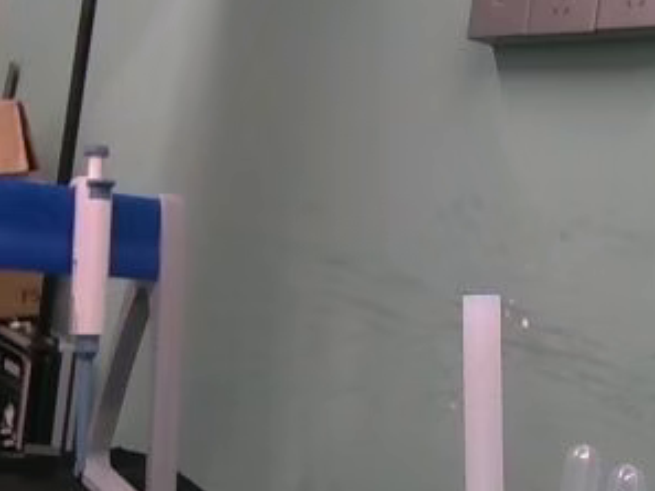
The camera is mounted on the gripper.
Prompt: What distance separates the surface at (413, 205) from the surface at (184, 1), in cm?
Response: About 76.2 cm.

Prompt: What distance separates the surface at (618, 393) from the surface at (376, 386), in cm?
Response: About 35.8 cm.

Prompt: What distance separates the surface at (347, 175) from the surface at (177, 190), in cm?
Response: About 48.9 cm.

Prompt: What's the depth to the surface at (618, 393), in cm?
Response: About 78.1 cm.

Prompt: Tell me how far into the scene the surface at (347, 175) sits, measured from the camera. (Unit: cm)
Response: About 115.3 cm.

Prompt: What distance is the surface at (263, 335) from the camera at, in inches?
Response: About 50.6 in.

